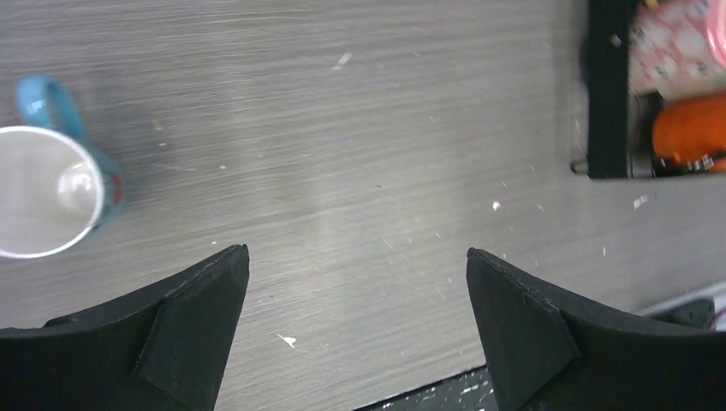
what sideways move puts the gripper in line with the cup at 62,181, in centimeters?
left: 20.3
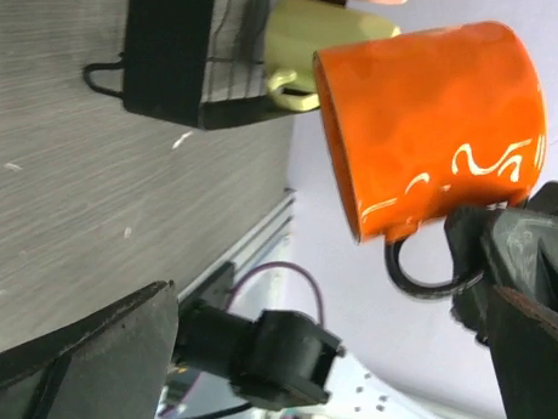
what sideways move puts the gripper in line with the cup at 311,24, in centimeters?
left: 2.1
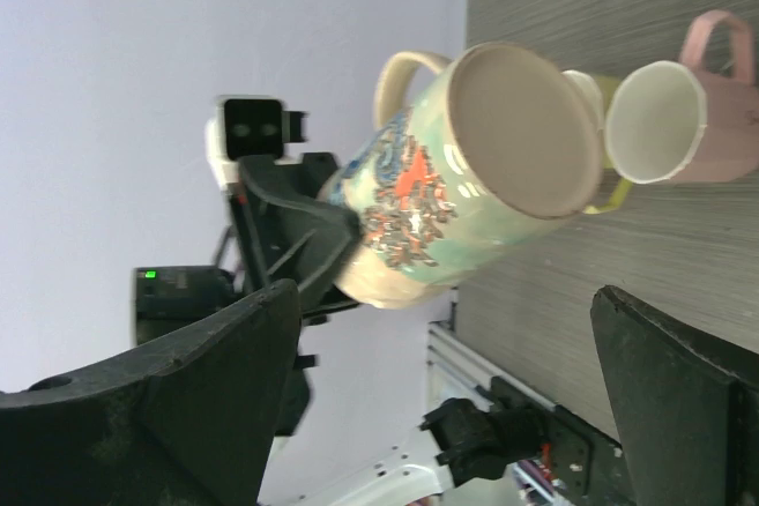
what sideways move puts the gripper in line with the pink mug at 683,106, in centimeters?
right: 17.5
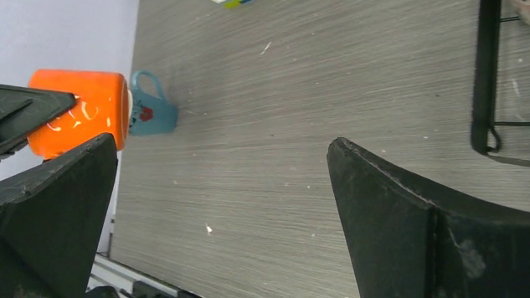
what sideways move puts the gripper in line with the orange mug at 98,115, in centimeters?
left: 11.8
